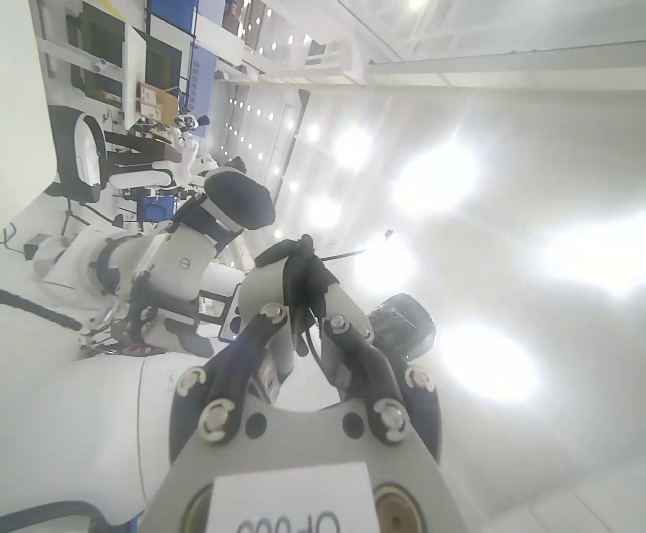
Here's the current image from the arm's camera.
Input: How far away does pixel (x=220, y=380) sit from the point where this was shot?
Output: Roughly 7.0 cm.
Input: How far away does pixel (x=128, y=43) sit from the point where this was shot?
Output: Roughly 135.5 cm.
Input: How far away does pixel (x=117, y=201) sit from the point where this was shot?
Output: Roughly 342.5 cm.
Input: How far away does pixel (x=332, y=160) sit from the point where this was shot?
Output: Roughly 506.9 cm.
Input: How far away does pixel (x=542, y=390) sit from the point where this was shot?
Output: Roughly 242.2 cm.
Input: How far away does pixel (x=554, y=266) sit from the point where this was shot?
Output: Roughly 233.8 cm.
